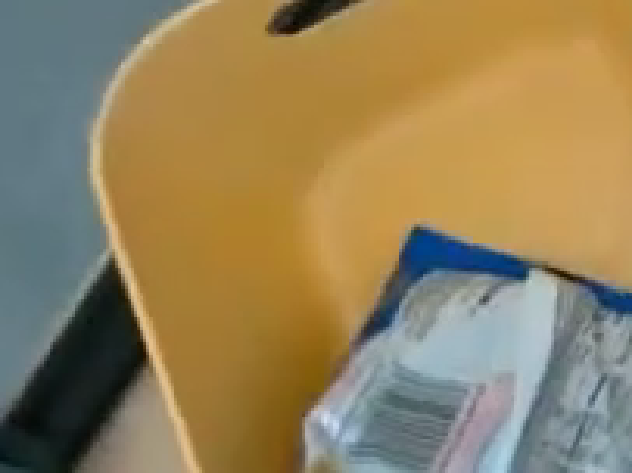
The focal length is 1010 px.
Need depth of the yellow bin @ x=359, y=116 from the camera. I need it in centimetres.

30.6 cm.

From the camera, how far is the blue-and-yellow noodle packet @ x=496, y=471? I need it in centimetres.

20.8 cm.

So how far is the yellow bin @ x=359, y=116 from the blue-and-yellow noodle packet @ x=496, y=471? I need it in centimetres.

13.1 cm.

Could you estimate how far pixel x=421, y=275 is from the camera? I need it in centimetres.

28.1 cm.

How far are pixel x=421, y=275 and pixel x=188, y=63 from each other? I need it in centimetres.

8.0 cm.

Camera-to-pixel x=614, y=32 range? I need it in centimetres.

27.4 cm.

